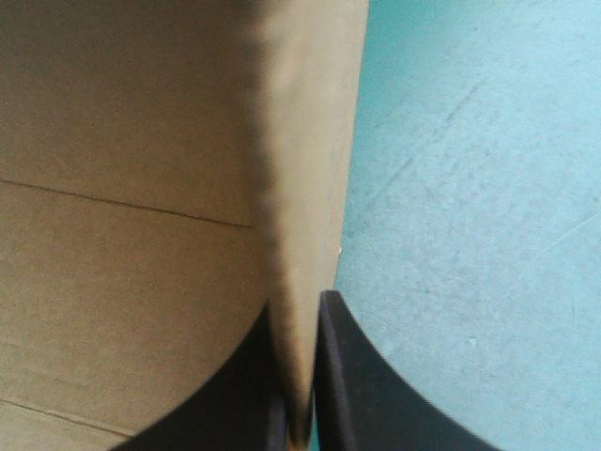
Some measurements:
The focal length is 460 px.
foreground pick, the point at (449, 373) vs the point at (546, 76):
The point at (449, 373).
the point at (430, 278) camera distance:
21.8cm.
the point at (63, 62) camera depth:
19.2cm.
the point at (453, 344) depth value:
20.8cm.
